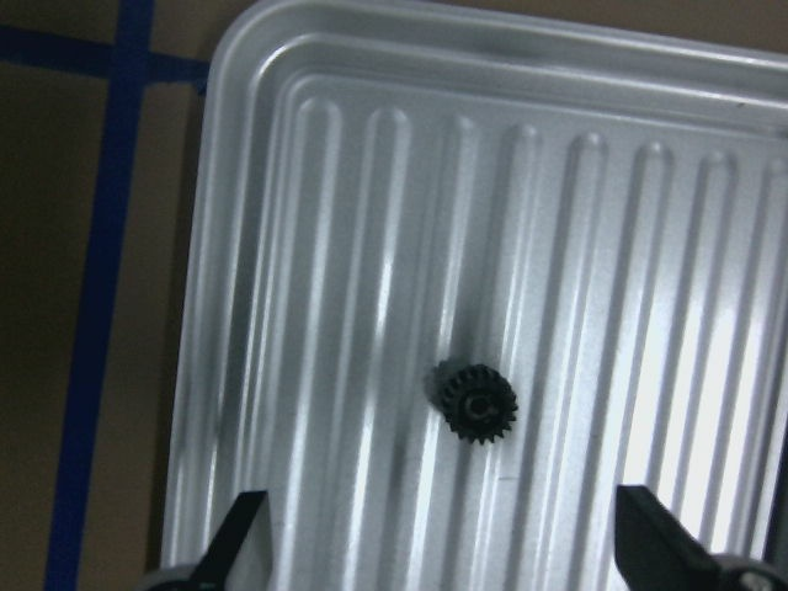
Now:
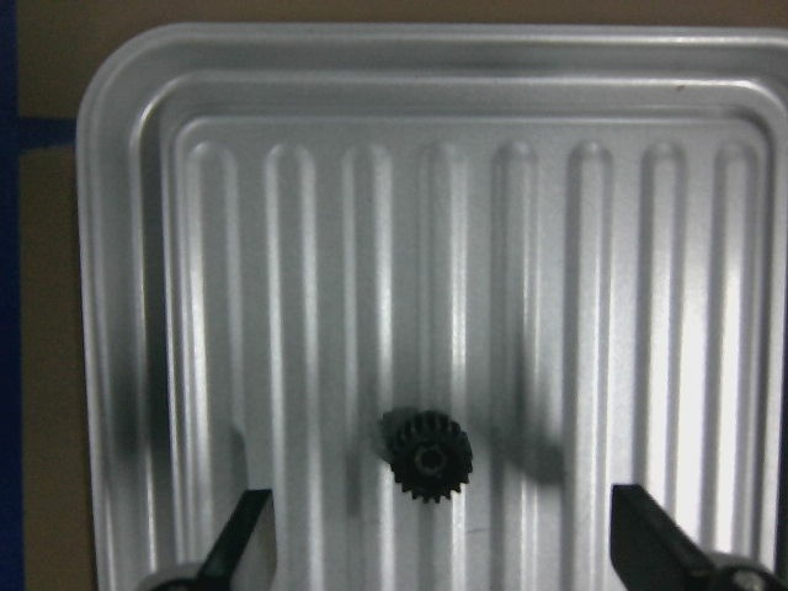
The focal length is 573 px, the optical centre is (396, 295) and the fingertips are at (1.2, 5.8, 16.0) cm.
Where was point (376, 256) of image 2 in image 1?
[453, 220]
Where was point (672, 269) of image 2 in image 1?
[713, 265]
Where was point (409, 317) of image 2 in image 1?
[475, 278]
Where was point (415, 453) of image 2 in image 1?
[465, 399]
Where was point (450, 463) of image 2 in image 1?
[496, 411]
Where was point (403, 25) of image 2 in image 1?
[509, 15]
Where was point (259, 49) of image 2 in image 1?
[379, 20]
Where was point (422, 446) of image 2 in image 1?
[472, 394]
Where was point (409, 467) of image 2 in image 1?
[460, 410]
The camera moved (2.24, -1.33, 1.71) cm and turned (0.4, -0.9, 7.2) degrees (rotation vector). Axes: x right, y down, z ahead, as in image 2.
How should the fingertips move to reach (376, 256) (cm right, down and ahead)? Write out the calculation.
In image 1: (453, 220)
Lens distortion: small
Corrected for the turn = (453, 220) rotated by (-0.4, 0.9, -7.2) degrees = (452, 217)
Shift in x = 452 - 376 = 76 px
Pixels from centre = 452 - 396 = 56 px
Depth = (focal length * move right - pixels from centre * move ahead) / shift = (573 * 2.24 - 56 * 1.71) / 76 = (1283.52 - 95.76) / 76 = 1187.76 / 76 = 15.6 cm
Right of the camera = (x - centre x) * depth / focal length = (376 - 396) * 15.6 / 573 = -0.5 cm
Down from the camera = (y - centre y) * depth / focal length = (256 - 295) * 15.6 / 573 = -1.1 cm
Offset = (right, down, depth) - fingertips = (-0.5, -1.1, 15.6) - (1.2, 5.8, 16.0) = (-1.7, -6.9, -0.4) cm
Between the fingers? no
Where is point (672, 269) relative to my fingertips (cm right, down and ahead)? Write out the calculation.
In image 1: (713, 265)
Lens distortion: small
Corrected for the turn = (713, 265) rotated by (-0.4, 0.9, -7.2) degrees = (719, 228)
Shift in x = 719 - 672 = 47 px
Pixels from centre = 719 - 396 = 323 px
Depth = (focal length * move right - pixels from centre * move ahead) / shift = (573 * 2.24 - 323 * 1.71) / 47 = (1283.52 - 552.33) / 47 = 731.19 / 47 = 15.6 cm
Right of the camera = (x - centre x) * depth / focal length = (672 - 396) * 15.6 / 573 = 7.5 cm
Down from the camera = (y - centre y) * depth / focal length = (269 - 295) * 15.6 / 573 = -0.7 cm
Offset = (right, down, depth) - fingertips = (7.5, -0.7, 15.6) - (1.2, 5.8, 16.0) = (6.3, -6.5, -0.4) cm
Between the fingers? no
